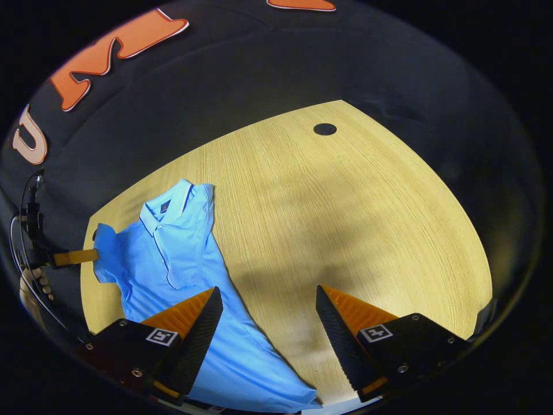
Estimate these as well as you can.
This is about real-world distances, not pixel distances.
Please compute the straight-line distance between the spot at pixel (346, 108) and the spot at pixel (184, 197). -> 18.0 in.
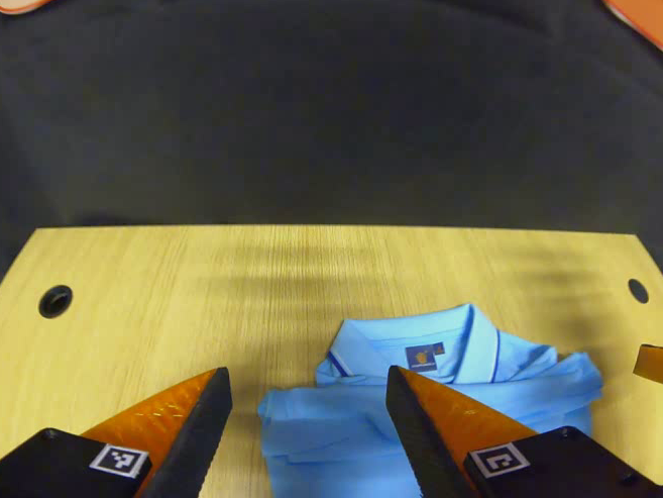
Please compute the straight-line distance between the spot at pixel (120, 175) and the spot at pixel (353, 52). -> 11.3 in.
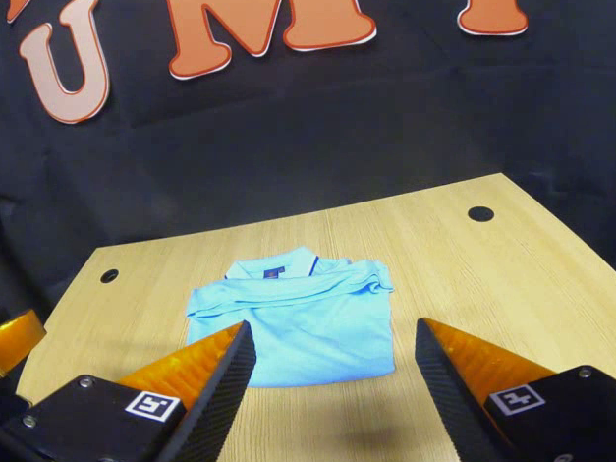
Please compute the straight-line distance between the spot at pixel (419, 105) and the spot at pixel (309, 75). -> 7.9 in.
